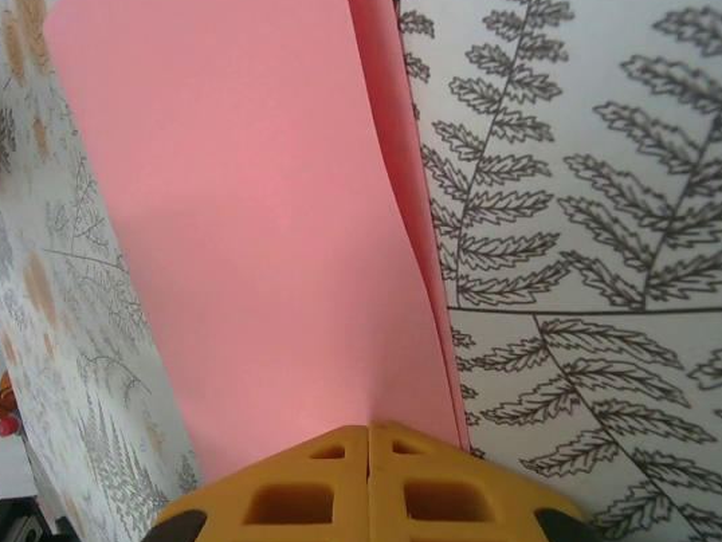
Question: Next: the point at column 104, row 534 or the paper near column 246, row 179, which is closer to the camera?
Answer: The paper near column 246, row 179

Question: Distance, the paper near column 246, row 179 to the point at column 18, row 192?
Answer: 25 cm

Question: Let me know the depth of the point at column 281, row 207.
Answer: 10 cm

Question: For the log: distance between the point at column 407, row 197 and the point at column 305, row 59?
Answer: 3 cm

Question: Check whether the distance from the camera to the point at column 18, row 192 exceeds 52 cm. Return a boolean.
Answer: False

